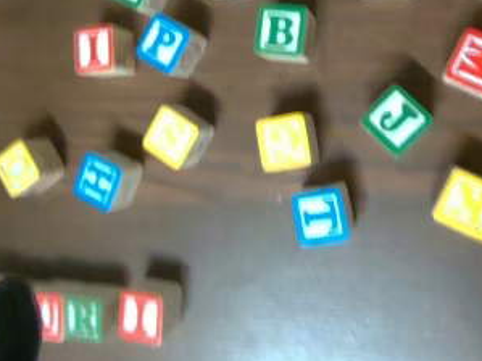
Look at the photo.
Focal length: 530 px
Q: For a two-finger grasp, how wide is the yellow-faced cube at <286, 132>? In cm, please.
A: 3.5 cm, roughly.
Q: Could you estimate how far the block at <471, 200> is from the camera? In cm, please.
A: Around 28.1 cm.
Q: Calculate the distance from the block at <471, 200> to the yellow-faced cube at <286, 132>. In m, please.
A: The distance is about 0.109 m.
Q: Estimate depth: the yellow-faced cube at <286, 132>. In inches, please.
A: 12.2 in, roughly.
